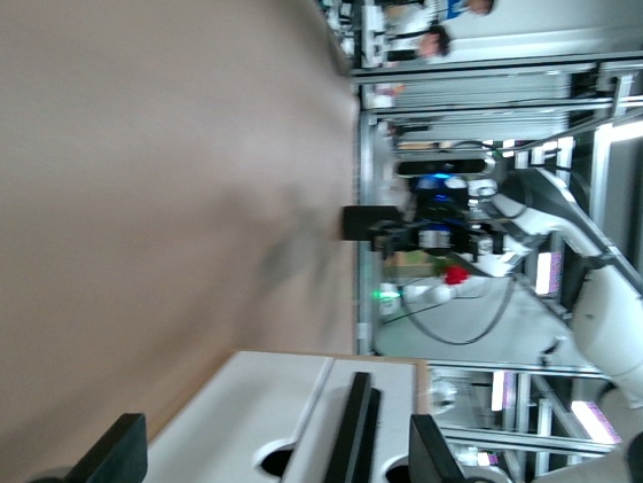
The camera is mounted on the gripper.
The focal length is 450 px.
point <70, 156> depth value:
252 millimetres
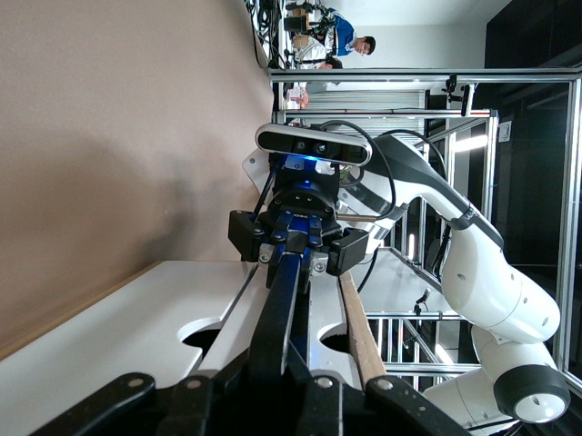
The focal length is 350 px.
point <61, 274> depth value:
241 millimetres
